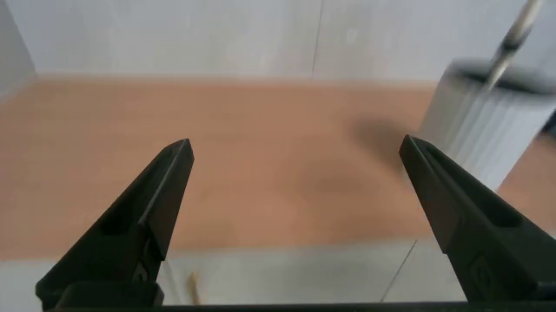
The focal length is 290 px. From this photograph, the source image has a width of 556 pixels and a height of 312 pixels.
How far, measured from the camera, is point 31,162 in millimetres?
473

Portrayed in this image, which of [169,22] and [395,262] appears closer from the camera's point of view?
[395,262]

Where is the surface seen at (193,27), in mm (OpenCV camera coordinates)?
(-230, -355, 754)

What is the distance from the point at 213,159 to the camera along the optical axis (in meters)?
0.516

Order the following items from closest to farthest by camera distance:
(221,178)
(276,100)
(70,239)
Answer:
1. (70,239)
2. (221,178)
3. (276,100)

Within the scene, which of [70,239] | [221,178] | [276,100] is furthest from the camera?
[276,100]

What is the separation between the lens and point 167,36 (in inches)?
29.93

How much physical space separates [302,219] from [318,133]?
0.253 meters

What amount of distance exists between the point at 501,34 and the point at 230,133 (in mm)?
931

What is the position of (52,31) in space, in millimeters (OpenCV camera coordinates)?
(-583, -328, 714)

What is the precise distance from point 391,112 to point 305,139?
288mm

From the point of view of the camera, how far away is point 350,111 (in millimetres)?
721

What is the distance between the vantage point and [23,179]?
0.440 meters

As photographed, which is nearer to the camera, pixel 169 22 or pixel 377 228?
pixel 377 228

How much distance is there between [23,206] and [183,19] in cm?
56.6

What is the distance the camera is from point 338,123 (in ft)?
2.181

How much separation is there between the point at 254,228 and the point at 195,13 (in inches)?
24.10

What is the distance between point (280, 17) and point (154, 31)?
341 millimetres

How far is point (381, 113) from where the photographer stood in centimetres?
73.0

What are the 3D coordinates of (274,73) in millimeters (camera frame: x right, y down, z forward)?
(-14, -265, 870)

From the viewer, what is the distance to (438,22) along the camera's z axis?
0.836 meters

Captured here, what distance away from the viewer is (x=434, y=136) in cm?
43.3
